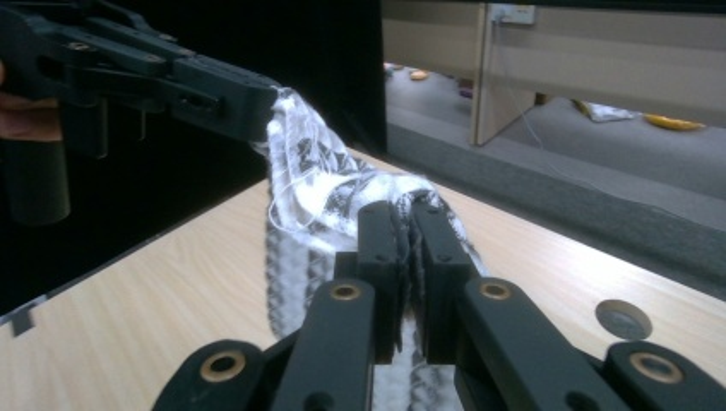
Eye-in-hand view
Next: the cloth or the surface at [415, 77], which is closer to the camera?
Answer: the cloth
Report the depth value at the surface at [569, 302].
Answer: 0.400 meters
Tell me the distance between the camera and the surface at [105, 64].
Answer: 0.137 meters
